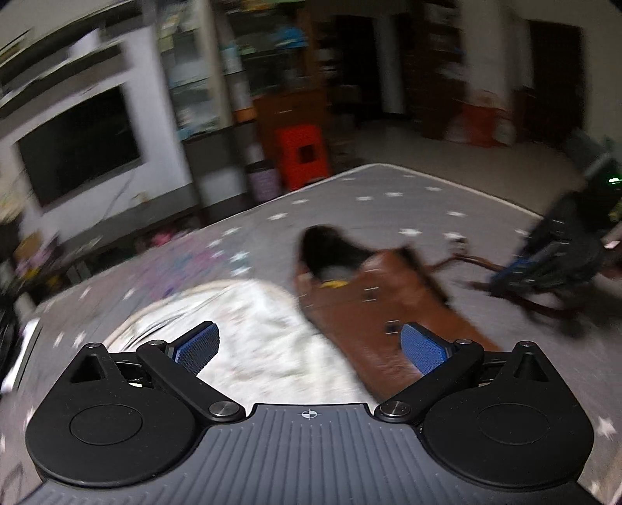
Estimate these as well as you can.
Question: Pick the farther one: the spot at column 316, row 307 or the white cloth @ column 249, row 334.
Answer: the white cloth @ column 249, row 334

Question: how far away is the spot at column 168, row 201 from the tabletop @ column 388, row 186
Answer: 6.1 feet

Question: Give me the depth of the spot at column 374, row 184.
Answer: 1.9 feet

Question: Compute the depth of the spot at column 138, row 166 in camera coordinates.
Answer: 6.2 feet

